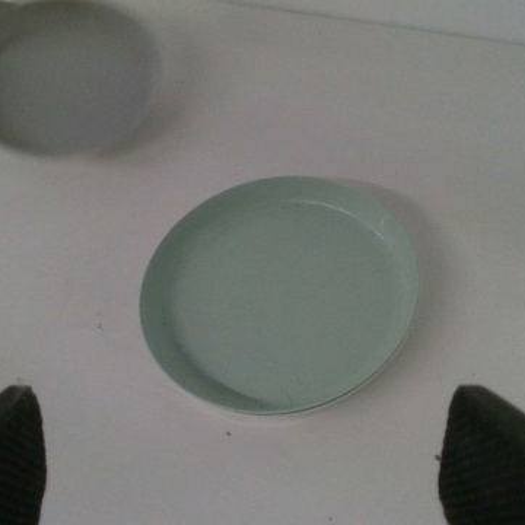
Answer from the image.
What's the remaining forward stroke to the mint bowl at (282, 292)?
31.7 centimetres.
lateral offset of the mint bowl at (282, 292) from the gripper fingers?
4.2 centimetres to the right.
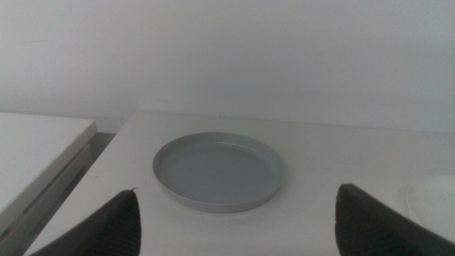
What's the remaining forward stroke to the grey-blue bowl at (217, 171)?
30.9 centimetres.
lateral offset of the grey-blue bowl at (217, 171) from the gripper fingers?
1.7 centimetres to the left.
